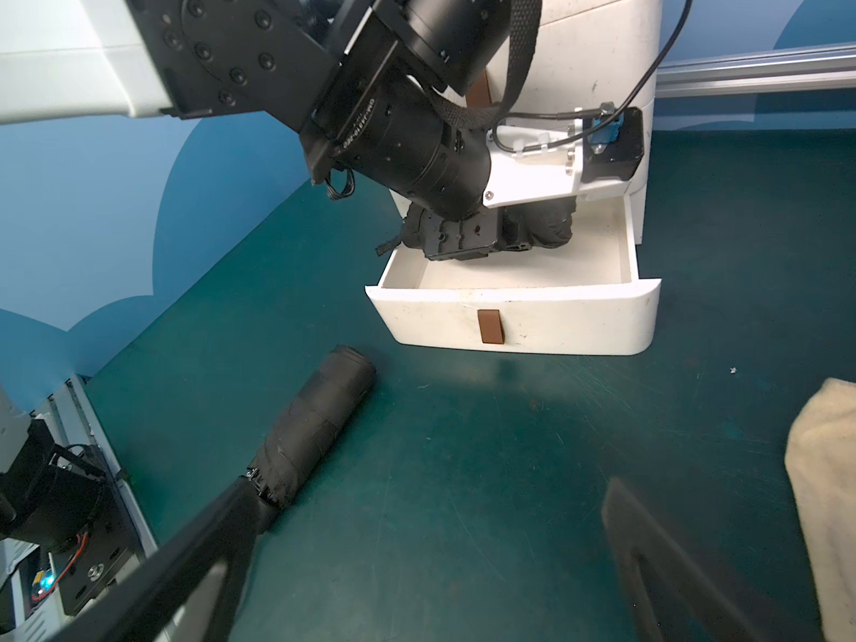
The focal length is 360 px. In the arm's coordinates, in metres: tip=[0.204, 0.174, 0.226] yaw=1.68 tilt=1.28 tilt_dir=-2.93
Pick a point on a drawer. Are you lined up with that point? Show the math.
Drawer: pixel (567, 324)
Spot straight below the gripper: (533, 629)
Error right in the image ≈ 0.076 m
Error up in the image ≈ 0.190 m
Image right, in the arm's axes = (cos(yaw), sin(yaw)) = (cos(1.68), sin(1.68)) = (-0.109, 0.994)
Image up, in the arm's axes = (-sin(yaw), cos(yaw)) = (-0.994, -0.109)
Move = error right × image right + error up × image up = 0.076 × (-0.109, 0.994) + 0.190 × (-0.994, -0.109) = (-0.197, 0.055) m
Goal = tip + move = (0.204, 0.174) + (-0.197, 0.055) = (0.007, 0.229) m
Distance to move = √((-0.197)² + 0.055²) = 0.205 m
Lined up (within 0.02 m)? 0.205 ≥ 0.02, so no
